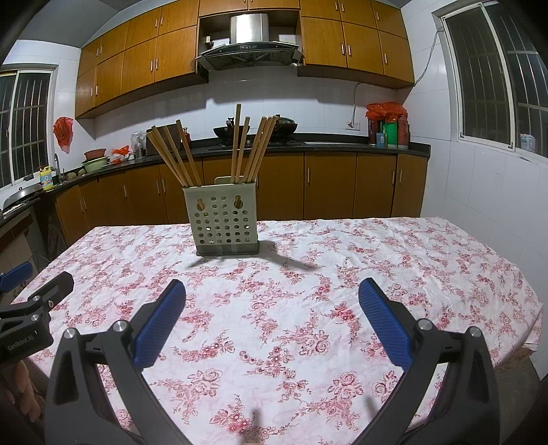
Q1. For a two-finger grasp, how wide is the holder?
Options: 12.9 centimeters | 8.1 centimeters | 5.0 centimeters | 20.7 centimeters
A1. 12.9 centimeters

Q2. Which of the holder and the cloth at (273, 353) is at the greater distance from the camera?
Options: the holder | the cloth
A2. the holder

